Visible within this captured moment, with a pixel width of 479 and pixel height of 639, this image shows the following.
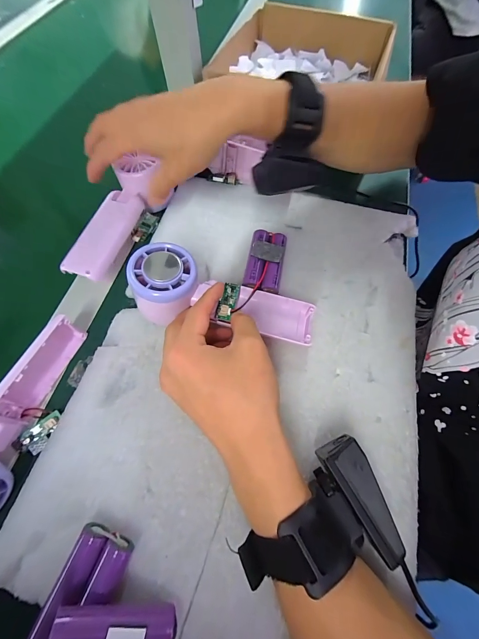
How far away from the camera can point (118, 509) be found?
0.216 m

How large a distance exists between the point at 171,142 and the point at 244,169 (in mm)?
140

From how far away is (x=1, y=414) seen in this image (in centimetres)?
22.7

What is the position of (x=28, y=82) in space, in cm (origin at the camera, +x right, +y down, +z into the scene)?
(-40.1, -45.5, 53.9)

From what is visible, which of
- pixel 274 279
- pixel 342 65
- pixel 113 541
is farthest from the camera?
pixel 342 65

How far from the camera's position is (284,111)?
0.231 metres

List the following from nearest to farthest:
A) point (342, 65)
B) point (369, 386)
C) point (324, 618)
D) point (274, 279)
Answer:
point (324, 618)
point (369, 386)
point (274, 279)
point (342, 65)

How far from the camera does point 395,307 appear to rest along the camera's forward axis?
0.276 metres

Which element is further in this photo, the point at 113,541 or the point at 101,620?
the point at 113,541

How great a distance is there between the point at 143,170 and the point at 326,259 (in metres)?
0.214

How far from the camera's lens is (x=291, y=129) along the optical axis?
0.242 meters

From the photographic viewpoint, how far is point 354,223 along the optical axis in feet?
1.064

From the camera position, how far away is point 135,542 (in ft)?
0.679

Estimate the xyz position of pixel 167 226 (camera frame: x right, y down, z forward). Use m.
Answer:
(-0.080, -0.106, 0.319)

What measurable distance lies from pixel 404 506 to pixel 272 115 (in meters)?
0.319

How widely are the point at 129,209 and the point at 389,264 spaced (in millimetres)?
278

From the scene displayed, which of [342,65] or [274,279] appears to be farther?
[342,65]

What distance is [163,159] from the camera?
0.245 m

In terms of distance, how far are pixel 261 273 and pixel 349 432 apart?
15.6cm

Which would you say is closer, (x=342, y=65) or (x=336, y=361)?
(x=336, y=361)

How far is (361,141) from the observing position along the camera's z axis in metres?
0.266

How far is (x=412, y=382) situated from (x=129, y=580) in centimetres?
25.3

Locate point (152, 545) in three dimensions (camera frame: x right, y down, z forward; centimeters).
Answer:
(-6.0, 15.5, 20.7)
